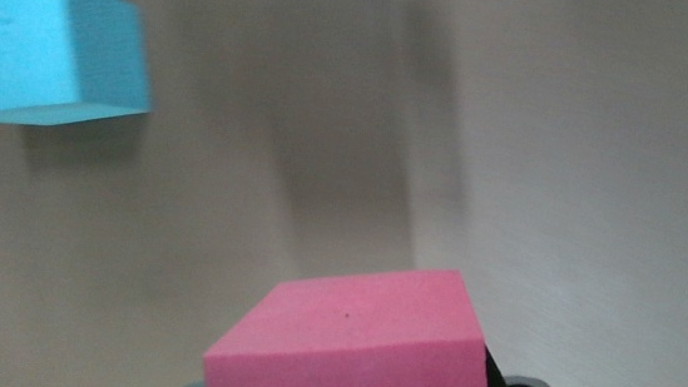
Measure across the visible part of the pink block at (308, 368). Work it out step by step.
Real size ≈ 5.9 cm
Edge pixels: (204, 368), (484, 368)
Size in the image = 484 − 204 = 280 px
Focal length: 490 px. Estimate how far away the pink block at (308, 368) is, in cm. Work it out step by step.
Depth = focal length × real size / size in the image = 490 × 5.9 / 280 = 10.3 cm
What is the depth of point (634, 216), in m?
0.245
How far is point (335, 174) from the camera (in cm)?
25.6
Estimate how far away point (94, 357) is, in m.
0.274
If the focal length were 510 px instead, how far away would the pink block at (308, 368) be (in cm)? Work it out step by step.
Depth = focal length × real size / size in the image = 510 × 5.9 / 280 = 10.7 cm
